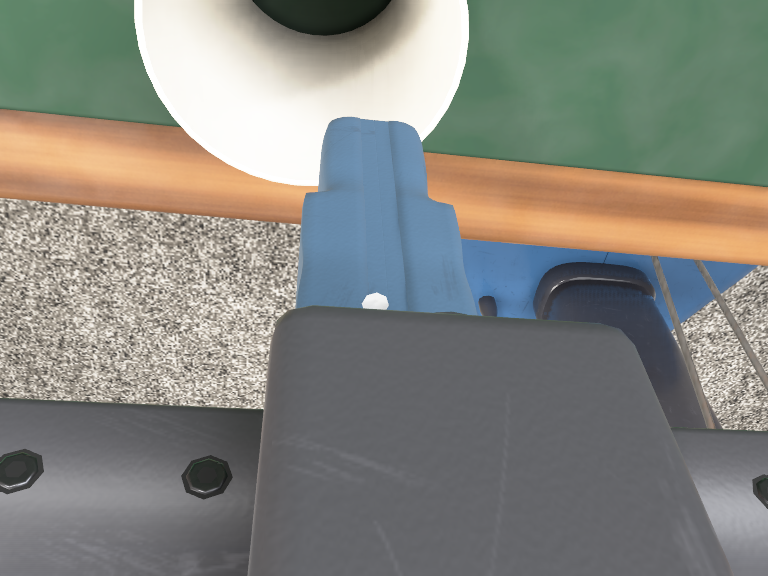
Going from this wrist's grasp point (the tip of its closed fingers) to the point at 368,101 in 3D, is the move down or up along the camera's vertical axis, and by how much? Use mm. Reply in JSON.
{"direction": "up", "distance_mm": 51}

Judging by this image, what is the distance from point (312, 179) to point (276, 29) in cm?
12.5

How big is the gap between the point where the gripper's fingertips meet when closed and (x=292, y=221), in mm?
275

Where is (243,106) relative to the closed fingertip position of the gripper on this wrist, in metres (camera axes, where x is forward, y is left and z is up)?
(0.114, 0.051, 0.045)

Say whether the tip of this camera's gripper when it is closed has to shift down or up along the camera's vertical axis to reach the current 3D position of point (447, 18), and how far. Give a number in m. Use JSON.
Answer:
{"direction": "up", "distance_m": 0.068}

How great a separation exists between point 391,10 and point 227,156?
0.450 feet

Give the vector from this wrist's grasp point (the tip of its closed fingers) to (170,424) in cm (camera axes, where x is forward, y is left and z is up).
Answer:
(-8.4, 1.8, -4.0)

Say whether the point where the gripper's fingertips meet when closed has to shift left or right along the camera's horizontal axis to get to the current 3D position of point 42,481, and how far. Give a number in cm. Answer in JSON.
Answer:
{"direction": "left", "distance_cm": 2.8}

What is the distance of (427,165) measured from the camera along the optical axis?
1.324 feet

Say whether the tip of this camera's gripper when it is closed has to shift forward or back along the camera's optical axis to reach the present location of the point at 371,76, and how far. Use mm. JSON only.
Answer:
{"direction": "forward", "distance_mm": 142}

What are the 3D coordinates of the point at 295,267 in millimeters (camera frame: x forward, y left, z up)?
(1370, 177, 41)

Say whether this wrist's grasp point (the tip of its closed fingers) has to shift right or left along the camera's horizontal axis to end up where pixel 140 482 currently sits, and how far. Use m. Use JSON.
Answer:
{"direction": "left", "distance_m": 0.019}

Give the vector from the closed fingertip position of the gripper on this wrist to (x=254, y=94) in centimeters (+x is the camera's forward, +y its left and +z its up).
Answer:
(12.5, 4.9, 5.3)

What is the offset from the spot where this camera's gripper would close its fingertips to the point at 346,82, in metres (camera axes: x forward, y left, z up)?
(0.148, 0.013, 0.065)

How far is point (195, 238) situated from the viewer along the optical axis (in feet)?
4.324

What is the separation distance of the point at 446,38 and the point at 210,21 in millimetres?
103

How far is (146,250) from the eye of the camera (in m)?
1.331

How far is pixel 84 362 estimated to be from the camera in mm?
1513

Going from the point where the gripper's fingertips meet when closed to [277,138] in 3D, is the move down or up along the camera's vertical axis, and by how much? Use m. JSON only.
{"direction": "up", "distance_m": 0.032}

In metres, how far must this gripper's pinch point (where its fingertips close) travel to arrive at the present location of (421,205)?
0.036
